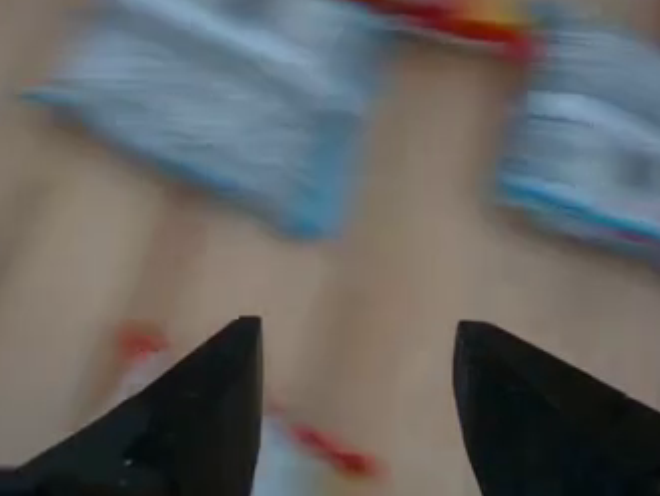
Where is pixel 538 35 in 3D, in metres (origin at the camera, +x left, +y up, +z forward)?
(-0.109, 0.112, 0.342)

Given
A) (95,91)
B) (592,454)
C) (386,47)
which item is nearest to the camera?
(592,454)

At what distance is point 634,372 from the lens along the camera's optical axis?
0.349 m

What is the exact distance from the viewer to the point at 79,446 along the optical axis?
0.063 meters

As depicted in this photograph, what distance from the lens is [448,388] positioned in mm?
318

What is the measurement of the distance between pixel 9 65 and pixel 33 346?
0.415 ft

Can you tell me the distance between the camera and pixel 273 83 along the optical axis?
28.3 centimetres

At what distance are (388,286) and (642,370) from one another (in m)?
0.149

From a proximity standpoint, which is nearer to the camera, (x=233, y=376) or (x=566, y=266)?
(x=233, y=376)

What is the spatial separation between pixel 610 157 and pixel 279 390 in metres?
0.196

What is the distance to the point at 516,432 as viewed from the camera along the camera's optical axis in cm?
8.2

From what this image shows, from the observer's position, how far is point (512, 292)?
13.26 inches

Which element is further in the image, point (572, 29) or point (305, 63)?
point (572, 29)

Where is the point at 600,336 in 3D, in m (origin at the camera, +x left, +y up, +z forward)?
(-0.142, -0.046, 0.347)

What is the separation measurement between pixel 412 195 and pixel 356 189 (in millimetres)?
30

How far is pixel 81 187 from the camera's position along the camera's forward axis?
28.6 centimetres

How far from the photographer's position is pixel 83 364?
0.274 meters

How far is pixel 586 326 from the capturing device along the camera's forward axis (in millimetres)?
346

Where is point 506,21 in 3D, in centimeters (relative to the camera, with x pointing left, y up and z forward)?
(-9.1, 11.8, 33.8)

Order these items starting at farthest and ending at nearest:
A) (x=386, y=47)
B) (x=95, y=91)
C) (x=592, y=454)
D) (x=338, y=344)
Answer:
(x=386, y=47)
(x=338, y=344)
(x=95, y=91)
(x=592, y=454)

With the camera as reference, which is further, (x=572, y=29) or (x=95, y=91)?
(x=572, y=29)

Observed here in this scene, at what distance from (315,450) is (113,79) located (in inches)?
7.27

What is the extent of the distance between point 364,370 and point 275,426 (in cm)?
4.9
